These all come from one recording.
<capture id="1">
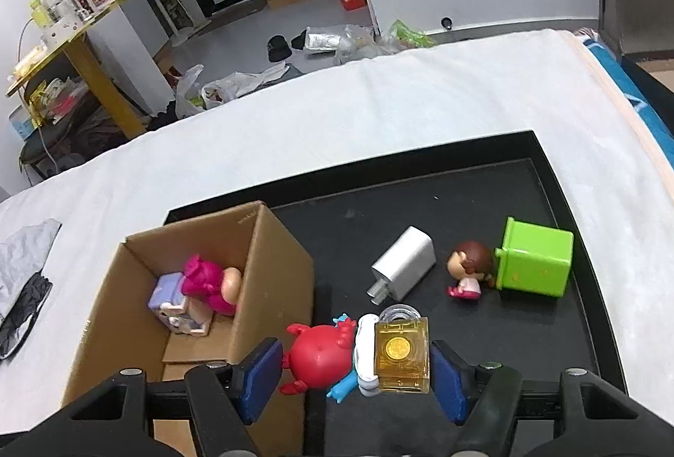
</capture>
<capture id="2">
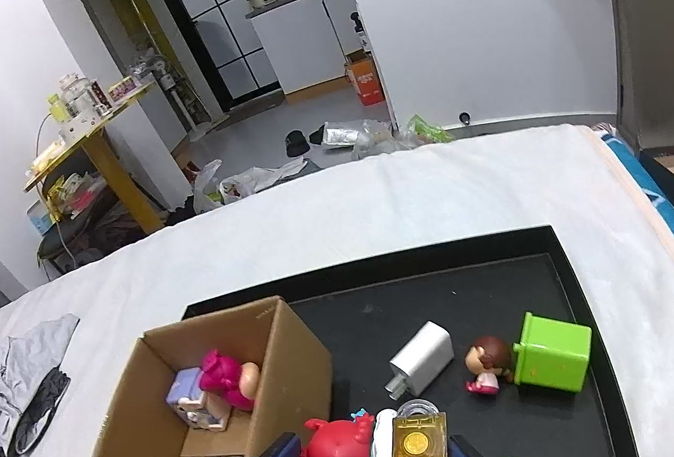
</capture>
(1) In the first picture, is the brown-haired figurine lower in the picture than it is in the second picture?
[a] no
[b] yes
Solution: [a]
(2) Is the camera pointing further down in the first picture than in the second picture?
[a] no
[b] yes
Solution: [b]
